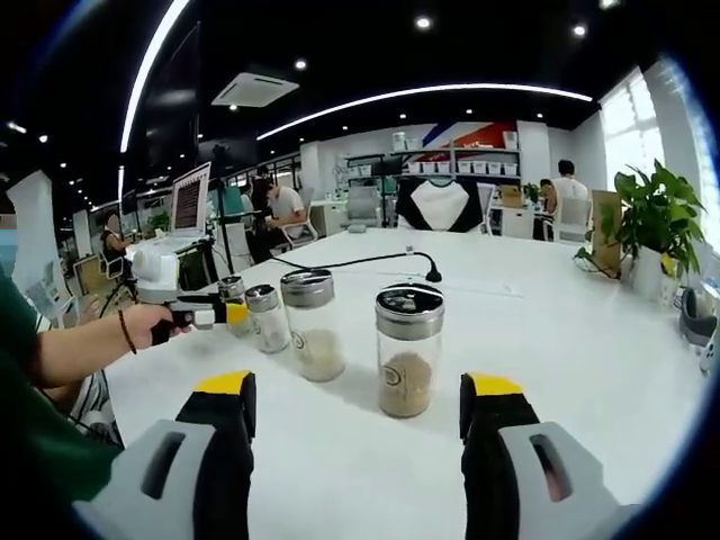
does the spot at pixel (515, 222) sit closer to the lens than the spot at pixel (359, 333) does Nope
Give me the direct distance from the spot at pixel (228, 329) to the spot at pixel (515, 222). [inches] 105.8 in
Compute the depth of the spot at pixel (163, 225) in camera coordinates. [inches] 89.8 in
How far back from the lens is the spot at pixel (236, 404)? [inches] 2.9 in
how far between the spot at pixel (163, 225) and the spot at pixel (236, 404)
[inches] 132.4 in
Could you check which is nearer to the camera, the spot at pixel (368, 448) or the spot at pixel (170, 257)? The spot at pixel (368, 448)
How far does the camera sit from the spot at pixel (228, 329)? [inches] 14.2 in
Let me check the distance from the spot at pixel (359, 333) to the spot at pixel (170, 257). [inches] 11.6 in
